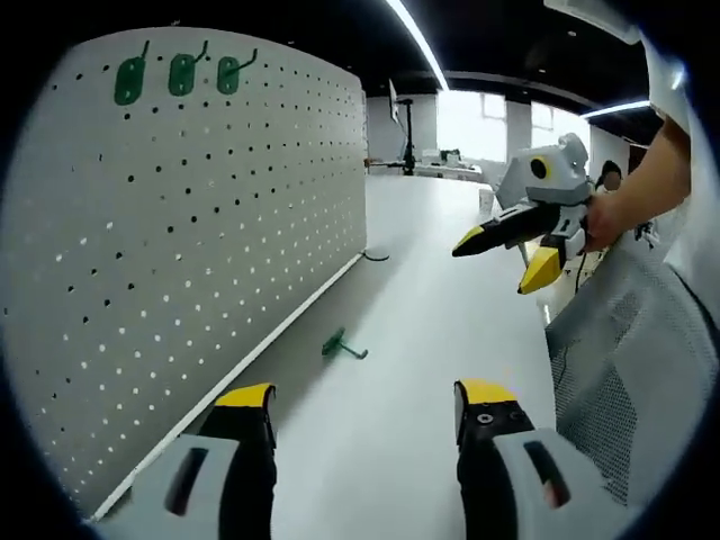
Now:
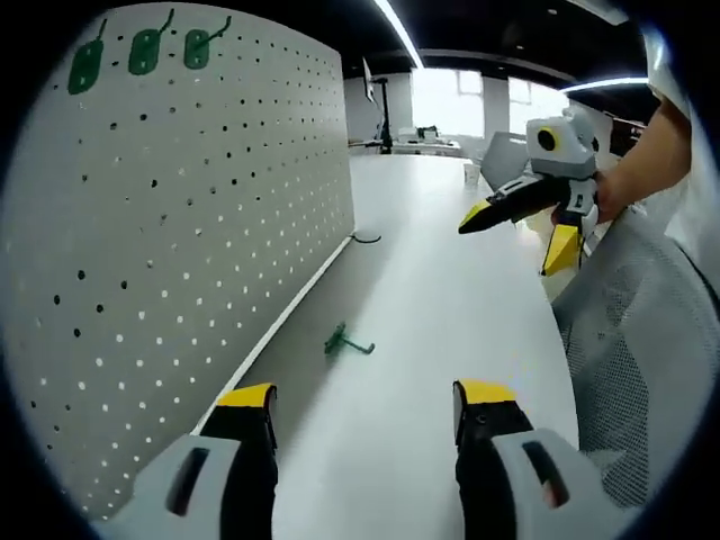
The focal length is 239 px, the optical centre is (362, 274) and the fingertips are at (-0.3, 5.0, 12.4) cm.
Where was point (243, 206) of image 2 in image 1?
[262, 217]
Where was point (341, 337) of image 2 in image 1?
[339, 342]
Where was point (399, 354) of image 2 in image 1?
[395, 361]
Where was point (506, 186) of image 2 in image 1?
[502, 213]
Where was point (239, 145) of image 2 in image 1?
[262, 164]
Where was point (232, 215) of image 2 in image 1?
[252, 224]
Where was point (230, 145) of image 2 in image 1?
[254, 163]
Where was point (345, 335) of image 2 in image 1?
[343, 341]
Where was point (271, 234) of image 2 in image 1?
[286, 244]
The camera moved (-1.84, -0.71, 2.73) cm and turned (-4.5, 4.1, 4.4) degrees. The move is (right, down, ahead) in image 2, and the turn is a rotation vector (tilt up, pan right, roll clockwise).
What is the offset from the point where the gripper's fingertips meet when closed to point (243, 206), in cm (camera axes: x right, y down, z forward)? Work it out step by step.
Match in image 1: (262, 217)
Lens distortion: too large to triangulate
Depth by eye ≈ 20.0 cm
Right of the camera ≈ -11.3 cm
Down from the camera ≈ -6.5 cm
From the fingertips = (right, down, depth) − fingertips = (-11.3, -6.5, 20.0) − (-0.3, 5.0, 12.4) = (-11.0, -11.5, 7.6) cm
Between the fingers? no
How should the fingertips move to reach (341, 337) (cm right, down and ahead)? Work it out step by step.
Match in image 1: (339, 342)
Lens distortion: small
Corrected for the turn = (339, 342) rotated by (4.5, -4.1, -4.4) degrees = (327, 325)
Disparity in x = 327 − 341 = -14 px
Pixels from centre = 327 − 362 = -35 px
Depth = (focal length × move right − pixels from centre × move ahead) / disparity = (239 × (-1.84) − (-35) × 2.73) / (-14) = (-439.76 − (-95.55)) / (-14) = -344.21 / (-14) = 24.6 cm
Right of the camera ≈ -2.2 cm
Down from the camera ≈ 6.7 cm
From the fingertips = (right, down, depth) − fingertips = (-2.2, 6.7, 24.6) − (-0.3, 5.0, 12.4) = (-1.9, 1.7, 12.2) cm
Between the fingers? no
